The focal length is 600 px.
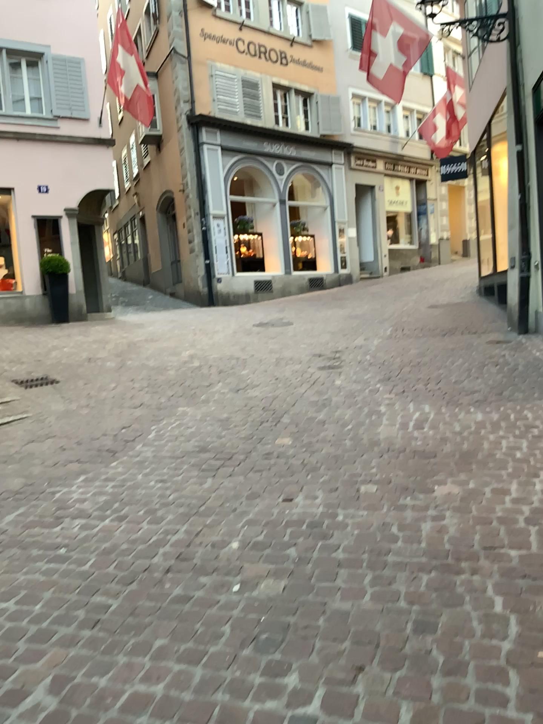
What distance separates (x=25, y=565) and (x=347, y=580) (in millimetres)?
1477

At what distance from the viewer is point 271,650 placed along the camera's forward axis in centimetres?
200

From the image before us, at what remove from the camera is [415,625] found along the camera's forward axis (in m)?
2.05

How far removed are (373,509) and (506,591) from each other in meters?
0.88

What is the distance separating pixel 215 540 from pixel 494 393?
308 centimetres

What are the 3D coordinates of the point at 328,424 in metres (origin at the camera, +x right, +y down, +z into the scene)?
(0.44, 0.53, 4.57)

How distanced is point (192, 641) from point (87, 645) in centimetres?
38

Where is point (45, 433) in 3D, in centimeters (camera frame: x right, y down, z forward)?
(-181, 63, 486)

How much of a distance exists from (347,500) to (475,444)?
1150 millimetres

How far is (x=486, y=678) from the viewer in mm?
1778

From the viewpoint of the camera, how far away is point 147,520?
10.2 feet

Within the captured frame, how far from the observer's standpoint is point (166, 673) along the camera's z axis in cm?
195

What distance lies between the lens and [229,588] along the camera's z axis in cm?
241

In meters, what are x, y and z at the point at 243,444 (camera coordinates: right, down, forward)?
(-0.19, 0.64, 4.27)

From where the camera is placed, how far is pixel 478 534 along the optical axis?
2.62 m

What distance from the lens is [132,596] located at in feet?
7.95

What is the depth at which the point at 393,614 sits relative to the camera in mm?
2119
